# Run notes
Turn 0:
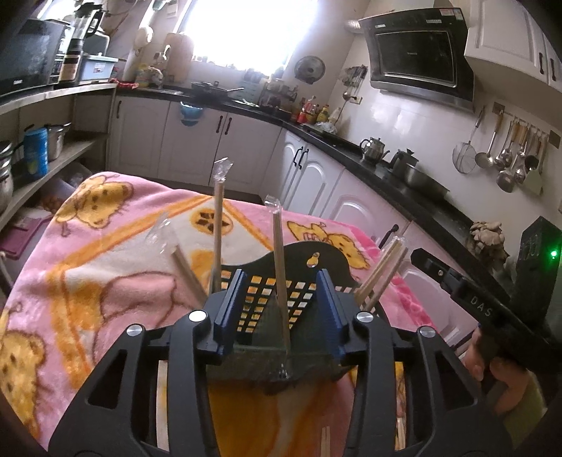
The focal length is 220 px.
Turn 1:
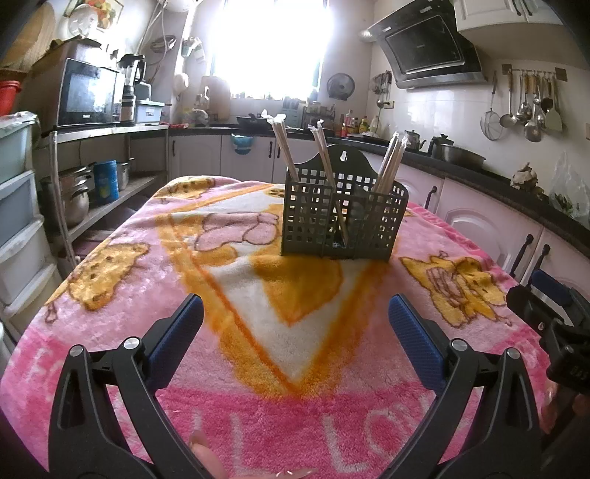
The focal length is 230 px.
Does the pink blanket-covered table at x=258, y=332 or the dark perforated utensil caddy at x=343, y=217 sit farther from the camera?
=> It would be the dark perforated utensil caddy.
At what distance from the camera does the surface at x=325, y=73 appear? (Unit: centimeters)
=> That's 186.6 centimetres.
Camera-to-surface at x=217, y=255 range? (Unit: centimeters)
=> 30.0 centimetres from the camera.
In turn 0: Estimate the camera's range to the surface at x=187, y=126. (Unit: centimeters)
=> Estimated at 125.7 centimetres.
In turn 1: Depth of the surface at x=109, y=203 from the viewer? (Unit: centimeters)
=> 79.9 centimetres from the camera.
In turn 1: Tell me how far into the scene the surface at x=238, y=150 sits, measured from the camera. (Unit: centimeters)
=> Approximately 153.4 centimetres.
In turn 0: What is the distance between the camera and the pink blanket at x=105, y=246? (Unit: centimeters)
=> Somewhere near 26.2 centimetres.
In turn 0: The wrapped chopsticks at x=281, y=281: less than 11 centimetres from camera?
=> no
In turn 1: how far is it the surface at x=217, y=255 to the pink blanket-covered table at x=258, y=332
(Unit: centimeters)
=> About 14.2 centimetres, straight-line.
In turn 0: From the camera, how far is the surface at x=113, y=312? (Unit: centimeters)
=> I'd say 19.2 centimetres.
